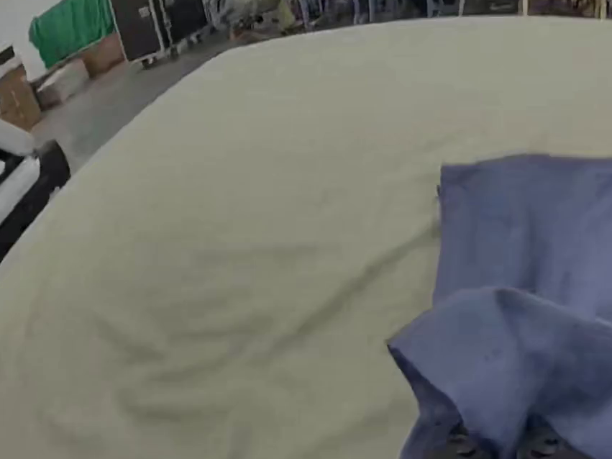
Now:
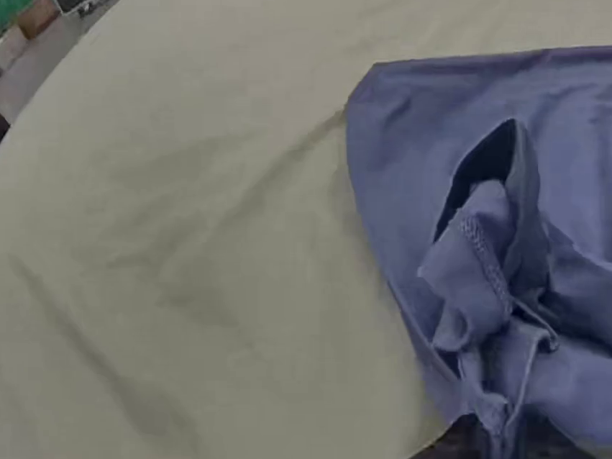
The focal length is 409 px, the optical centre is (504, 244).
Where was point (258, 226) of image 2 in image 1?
[344, 325]
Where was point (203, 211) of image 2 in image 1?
[291, 304]
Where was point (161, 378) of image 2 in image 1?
[247, 440]
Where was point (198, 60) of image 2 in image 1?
[278, 159]
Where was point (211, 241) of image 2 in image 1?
[300, 332]
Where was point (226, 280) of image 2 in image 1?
[315, 367]
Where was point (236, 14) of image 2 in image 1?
[311, 118]
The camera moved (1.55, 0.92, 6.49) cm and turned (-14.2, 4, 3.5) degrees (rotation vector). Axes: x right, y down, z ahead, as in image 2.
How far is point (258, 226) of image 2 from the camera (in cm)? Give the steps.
Match in image 1: (344, 325)
Lens distortion: too large to triangulate
Depth by eye ≈ 24.0 cm
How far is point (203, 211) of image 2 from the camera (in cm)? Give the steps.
Match in image 1: (291, 304)
Lens distortion: too large to triangulate
Depth by eye ≈ 24.8 cm
